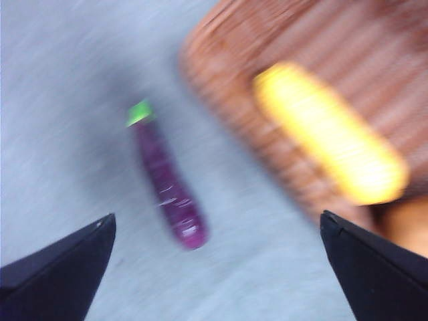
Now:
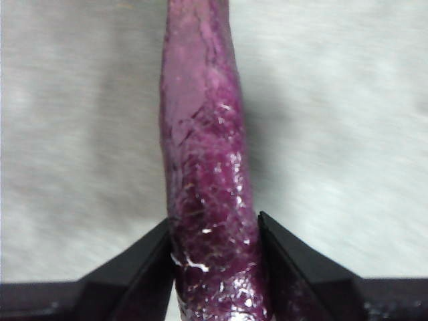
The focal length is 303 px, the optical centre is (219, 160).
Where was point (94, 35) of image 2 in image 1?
[123, 143]
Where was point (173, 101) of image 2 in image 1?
[149, 156]
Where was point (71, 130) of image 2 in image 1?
[113, 179]
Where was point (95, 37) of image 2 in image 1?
[124, 143]
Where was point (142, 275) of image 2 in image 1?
on the gripper
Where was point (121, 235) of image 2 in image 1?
[133, 221]
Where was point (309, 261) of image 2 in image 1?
on the gripper
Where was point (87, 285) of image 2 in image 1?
on the gripper
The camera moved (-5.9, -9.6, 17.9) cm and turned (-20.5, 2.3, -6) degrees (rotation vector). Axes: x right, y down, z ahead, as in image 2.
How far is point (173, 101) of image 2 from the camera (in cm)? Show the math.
In image 1: (149, 156)
Lens distortion: small
Corrected for the turn = (149, 156) rotated by (20.5, -2.3, 6) degrees = (137, 33)
Parallax in y = 33 - 101 = -68 px
Pixels from centre = 33 - 160 = -127 px
Depth = (focal length * move down - pixels from centre * move ahead) / parallax = (303 * (-9.6) - (-127) * 17.9) / (-68) = (-2908.8 - (-2273.3)) / (-68) = -635.5 / (-68) = 9.3 cm
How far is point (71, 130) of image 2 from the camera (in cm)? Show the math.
In image 1: (113, 179)
Lens distortion: small
Corrected for the turn = (113, 179) rotated by (20.5, -2.3, 6) degrees = (98, 54)
Parallax in y = 54 - 130 = -76 px
Pixels from centre = 54 - 160 = -106 px
Depth = (focal length * move down - pixels from centre * move ahead) / parallax = (303 * (-9.6) - (-106) * 17.9) / (-76) = (-2908.8 - (-1897.4)) / (-76) = -1011.4 / (-76) = 13.3 cm
